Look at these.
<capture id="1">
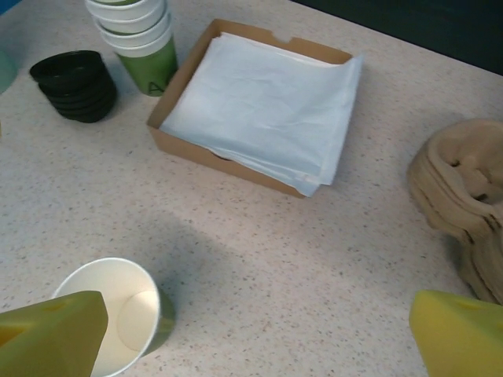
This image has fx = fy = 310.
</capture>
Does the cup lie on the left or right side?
Left
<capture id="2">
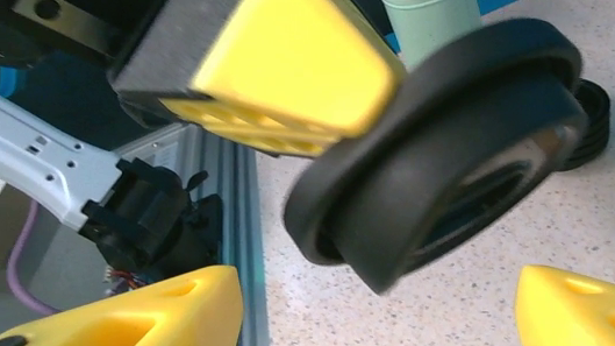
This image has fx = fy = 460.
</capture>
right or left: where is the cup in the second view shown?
Right
